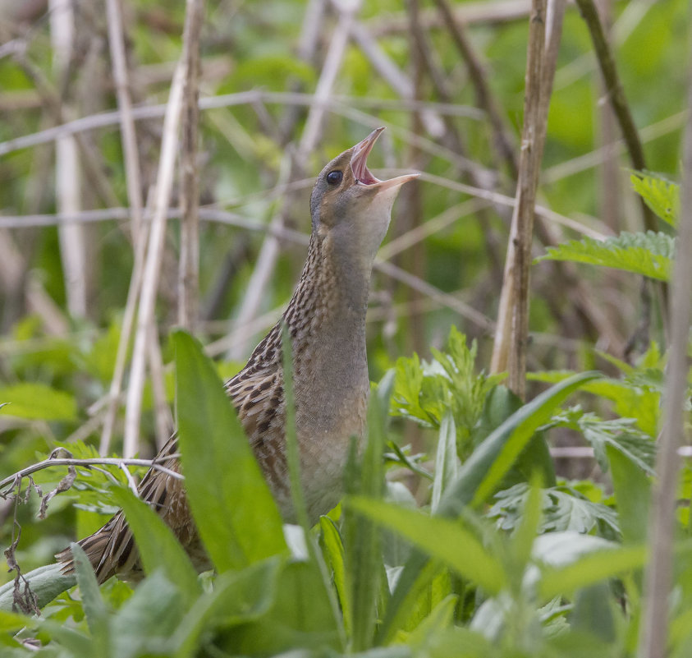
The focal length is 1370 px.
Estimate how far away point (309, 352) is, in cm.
66.7
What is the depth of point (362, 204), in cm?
70.0
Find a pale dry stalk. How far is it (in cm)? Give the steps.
Position in the image: (153, 264)
Endpoints: (126, 454), (182, 60)
Span in pixels = √((182 - 126)² + (454 - 60)²) = 398 px
Physical span ≈ 23.5 cm
Distance from the camera = focal length × physical span / span in pixels = 1370 × 23.5 / 398 = 80.9 cm
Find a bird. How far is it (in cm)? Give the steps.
Position in the image: (315, 370)
Endpoints: (135, 581), (410, 173)
Span in pixels = √((410 - 135)² + (581 - 173)²) = 492 px
Physical span ≈ 23.9 cm
Distance from the camera = focal length × physical span / span in pixels = 1370 × 23.9 / 492 = 66.6 cm
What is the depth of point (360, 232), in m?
0.694
